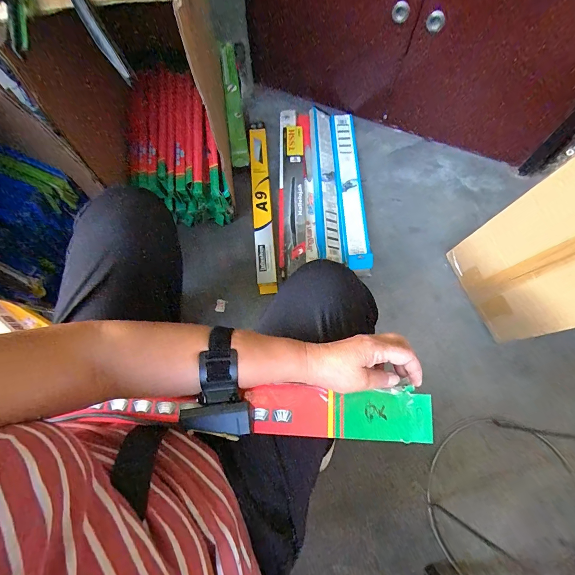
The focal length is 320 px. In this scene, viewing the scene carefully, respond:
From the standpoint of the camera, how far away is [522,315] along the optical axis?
0.680 metres

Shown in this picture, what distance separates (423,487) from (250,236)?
77.5 cm

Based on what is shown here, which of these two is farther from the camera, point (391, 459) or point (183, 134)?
point (183, 134)

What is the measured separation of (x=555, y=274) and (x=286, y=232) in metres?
0.577

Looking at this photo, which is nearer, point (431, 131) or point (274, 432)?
point (274, 432)

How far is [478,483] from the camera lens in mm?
675

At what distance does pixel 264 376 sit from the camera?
1.035 ft

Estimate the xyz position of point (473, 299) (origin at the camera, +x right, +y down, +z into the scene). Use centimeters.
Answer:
(46.1, 2.9, 78.1)

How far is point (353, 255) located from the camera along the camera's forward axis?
825 millimetres

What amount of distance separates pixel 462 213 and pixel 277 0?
692mm

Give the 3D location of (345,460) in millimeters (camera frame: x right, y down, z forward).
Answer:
(133, 394, 720)

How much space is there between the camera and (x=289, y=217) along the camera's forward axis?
855mm

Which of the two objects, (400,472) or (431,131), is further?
(431,131)

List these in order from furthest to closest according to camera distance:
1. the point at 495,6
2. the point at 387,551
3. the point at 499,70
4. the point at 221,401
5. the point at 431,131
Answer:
the point at 431,131
the point at 499,70
the point at 495,6
the point at 387,551
the point at 221,401

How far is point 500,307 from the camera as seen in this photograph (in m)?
0.721

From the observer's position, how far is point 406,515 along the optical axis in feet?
2.184

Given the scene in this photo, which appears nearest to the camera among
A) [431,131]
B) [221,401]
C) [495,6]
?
[221,401]

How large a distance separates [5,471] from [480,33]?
3.901 ft

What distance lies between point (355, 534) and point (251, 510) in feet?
1.525

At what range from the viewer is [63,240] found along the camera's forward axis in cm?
79.9

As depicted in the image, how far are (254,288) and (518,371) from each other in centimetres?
68.0

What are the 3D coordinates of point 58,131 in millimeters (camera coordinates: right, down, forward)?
(-453, -308, 625)

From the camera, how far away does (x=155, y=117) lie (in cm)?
77.3
